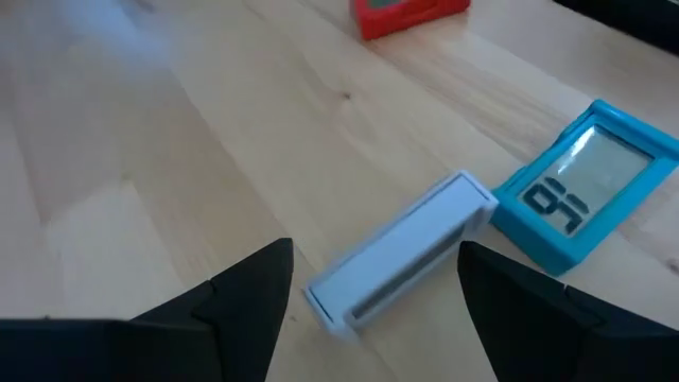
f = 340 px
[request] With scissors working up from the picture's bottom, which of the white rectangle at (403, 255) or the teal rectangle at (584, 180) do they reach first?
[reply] the white rectangle
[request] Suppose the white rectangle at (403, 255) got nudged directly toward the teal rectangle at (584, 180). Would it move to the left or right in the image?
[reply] right
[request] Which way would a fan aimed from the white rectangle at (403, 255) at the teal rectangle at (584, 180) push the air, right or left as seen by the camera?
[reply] right
